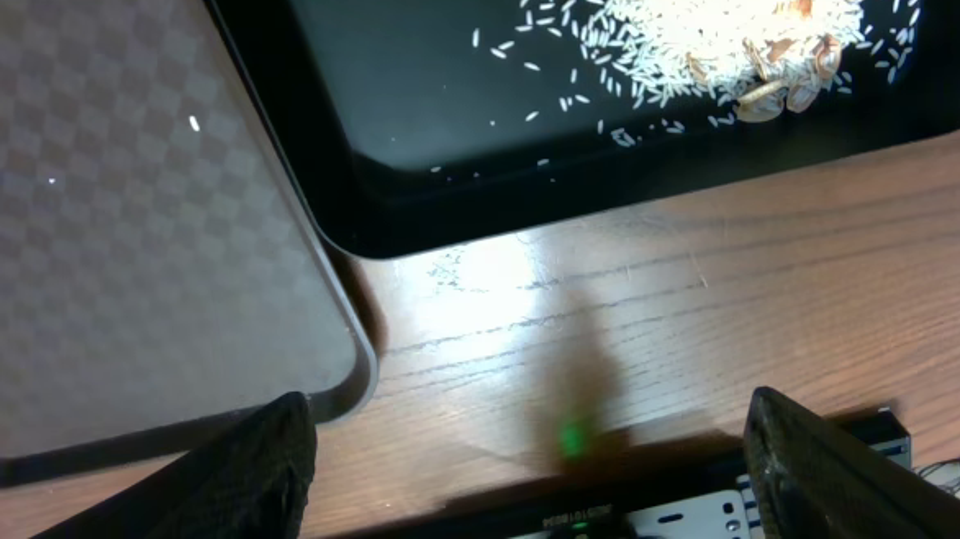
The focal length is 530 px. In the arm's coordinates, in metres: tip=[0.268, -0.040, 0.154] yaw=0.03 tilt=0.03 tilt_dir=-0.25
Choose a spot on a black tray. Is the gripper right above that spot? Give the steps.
Black tray: at (348, 23)
Going straight down, the gripper lands at: (509, 163)
Offset right in the image ≈ -0.065 m
Offset up in the image ≈ 0.060 m
Image right, in the arm's axes = (cos(yaw), sin(yaw)) = (cos(0.03), sin(0.03)) = (1.000, 0.030)
Image up, in the arm's axes = (-sin(yaw), cos(yaw)) = (-0.030, 1.000)
Move = offset right · image right + offset up · image up = -0.065 · (1.000, 0.030) + 0.060 · (-0.030, 1.000) = (-0.067, 0.058) m
New position = tip + move = (0.268, -0.040) + (-0.067, 0.058) = (0.201, 0.018) m
Length of the move = √((-0.067)² + 0.058²) = 0.089 m
Lined up (within 0.02 m)? 0.089 ≥ 0.02, so no
